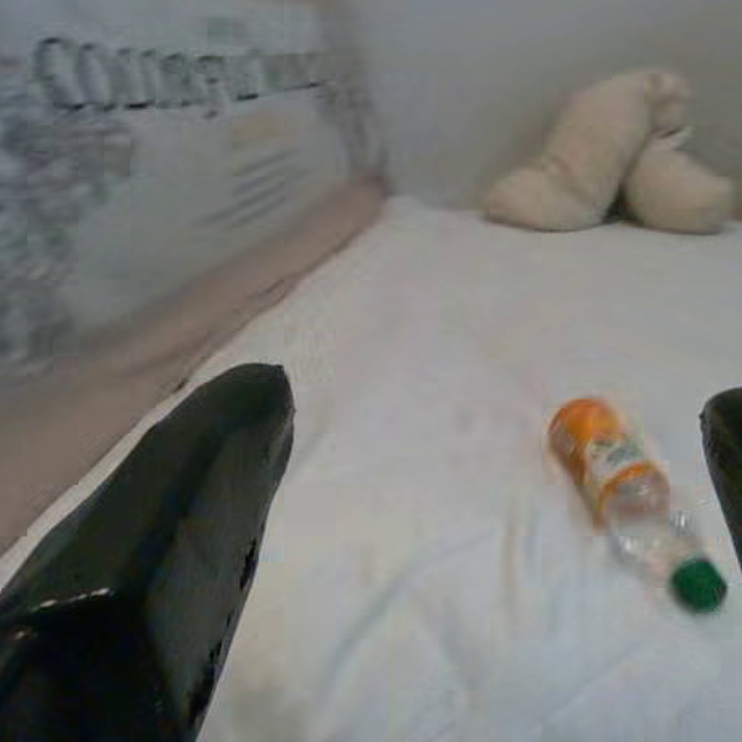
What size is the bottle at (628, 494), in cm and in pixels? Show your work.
Real span ≈ 17.3 cm
Endpoints: (573, 402), (696, 609)
Span in pixels = √((696 − 573)² + (609 − 402)²) = 241 px
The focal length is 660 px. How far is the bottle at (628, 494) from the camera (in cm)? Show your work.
Depth = focal length × real span ÷ span in pixels = 660 × 17.3 ÷ 241 = 47.4 cm
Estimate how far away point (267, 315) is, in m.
0.794
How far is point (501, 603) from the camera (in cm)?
39.8
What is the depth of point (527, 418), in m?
0.579
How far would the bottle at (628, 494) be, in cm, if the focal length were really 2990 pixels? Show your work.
Depth = focal length × real span ÷ span in pixels = 2990 × 17.3 ÷ 241 = 214.6 cm
